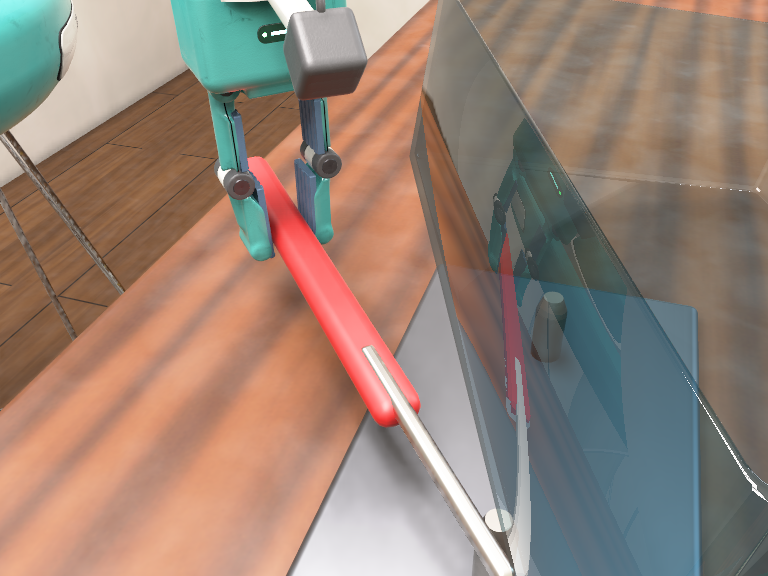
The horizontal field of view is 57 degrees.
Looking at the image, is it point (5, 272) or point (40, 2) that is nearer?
point (40, 2)

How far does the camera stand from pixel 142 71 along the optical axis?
2.673 m

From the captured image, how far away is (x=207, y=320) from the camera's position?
16.80 inches

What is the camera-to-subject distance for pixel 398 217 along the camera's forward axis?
1.700ft

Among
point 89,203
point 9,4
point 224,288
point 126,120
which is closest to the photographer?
point 224,288

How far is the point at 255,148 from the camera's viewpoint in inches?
91.37

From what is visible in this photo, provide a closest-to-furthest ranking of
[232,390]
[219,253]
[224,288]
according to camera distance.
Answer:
[232,390] < [224,288] < [219,253]

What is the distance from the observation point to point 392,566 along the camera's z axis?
0.286 meters

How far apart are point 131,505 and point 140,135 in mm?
2307

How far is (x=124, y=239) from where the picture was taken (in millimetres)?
1890

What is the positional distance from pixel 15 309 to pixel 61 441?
1.479 metres

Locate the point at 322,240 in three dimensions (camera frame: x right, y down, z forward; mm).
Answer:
(-35, -27, 399)

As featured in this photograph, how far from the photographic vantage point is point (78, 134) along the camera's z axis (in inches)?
95.00

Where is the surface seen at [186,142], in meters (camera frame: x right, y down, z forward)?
(-0.662, -0.487, 2.370)

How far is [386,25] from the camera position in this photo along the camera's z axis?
2.760m

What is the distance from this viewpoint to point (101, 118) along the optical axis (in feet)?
8.223

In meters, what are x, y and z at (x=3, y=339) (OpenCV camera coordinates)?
(-0.843, 0.114, 1.568)

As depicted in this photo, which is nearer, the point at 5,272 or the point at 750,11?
the point at 750,11

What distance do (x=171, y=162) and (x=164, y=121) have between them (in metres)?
0.342

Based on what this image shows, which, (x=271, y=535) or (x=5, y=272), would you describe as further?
(x=5, y=272)

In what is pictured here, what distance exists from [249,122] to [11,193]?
0.801 metres

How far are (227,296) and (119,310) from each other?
0.066m

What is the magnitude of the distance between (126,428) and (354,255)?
189 mm
